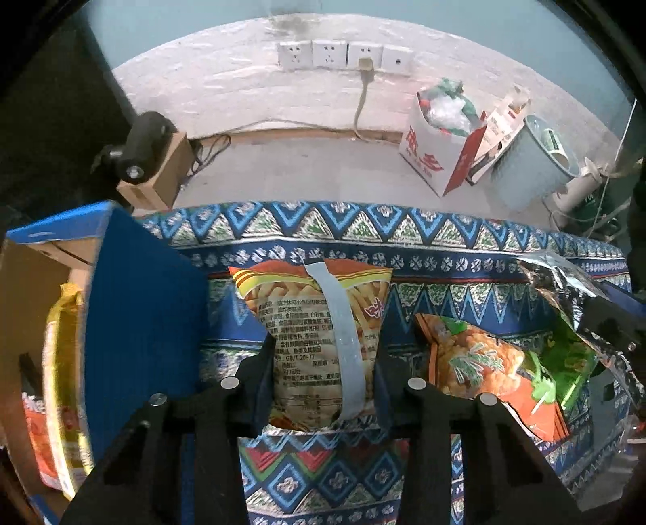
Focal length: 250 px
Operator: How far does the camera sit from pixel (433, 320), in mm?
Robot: 165
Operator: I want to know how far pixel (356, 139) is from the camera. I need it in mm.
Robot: 710
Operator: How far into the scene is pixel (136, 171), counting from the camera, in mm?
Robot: 502
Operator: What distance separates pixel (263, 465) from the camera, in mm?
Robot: 128
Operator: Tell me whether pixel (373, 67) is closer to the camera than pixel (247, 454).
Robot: No.
